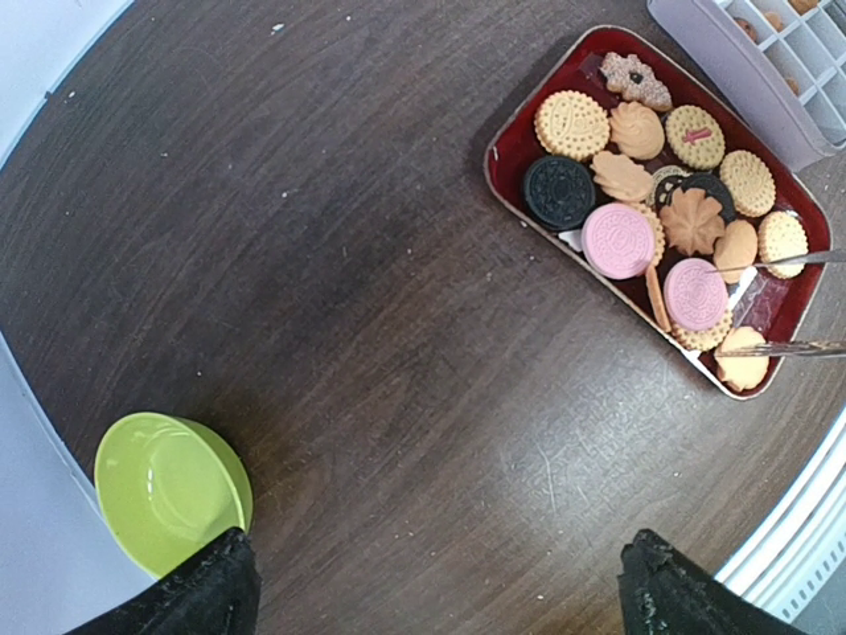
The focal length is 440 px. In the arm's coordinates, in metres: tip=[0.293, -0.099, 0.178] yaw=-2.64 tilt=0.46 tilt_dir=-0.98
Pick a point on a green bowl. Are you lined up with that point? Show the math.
Green bowl: pixel (172, 483)
Going straight down, the gripper lands at: (452, 429)
Error right in the picture ≈ -0.188 m
Error up in the picture ≈ -0.045 m
Picture right, in the arm's axes = (cos(yaw), sin(yaw)) = (cos(-2.64), sin(-2.64)) = (-0.877, -0.481)
Picture up, in the arm's axes = (-sin(yaw), cos(yaw)) = (0.481, -0.877)
Move = error right · picture right + error up · picture up = -0.188 · (-0.877, -0.481) + (-0.045) · (0.481, -0.877) = (0.143, 0.130) m
Goal = tip + move = (0.293, -0.099) + (0.143, 0.130) = (0.436, 0.031) m
Length of the move = √(0.143² + 0.130²) = 0.193 m
Lined up (within 0.02 m)? 0.193 ≥ 0.02, so no
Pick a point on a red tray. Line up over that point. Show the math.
Red tray: pixel (773, 304)
Going straight down, the gripper lands at: (452, 429)
Error right in the picture ≈ 0.232 m
Error up in the picture ≈ 0.077 m
Picture right, in the arm's axes = (cos(yaw), sin(yaw)) = (cos(-2.64), sin(-2.64)) = (-0.877, -0.481)
Picture up, in the arm's axes = (-sin(yaw), cos(yaw)) = (0.481, -0.877)
Move = error right · picture right + error up · picture up = 0.232 · (-0.877, -0.481) + 0.077 · (0.481, -0.877) = (-0.166, -0.179) m
Goal = tip + move = (0.293, -0.099) + (-0.166, -0.179) = (0.127, -0.278) m
Length of the move = √((-0.166)² + (-0.179)²) = 0.244 m
Lined up before moving (within 0.02 m)? 0.244 ≥ 0.02, so no
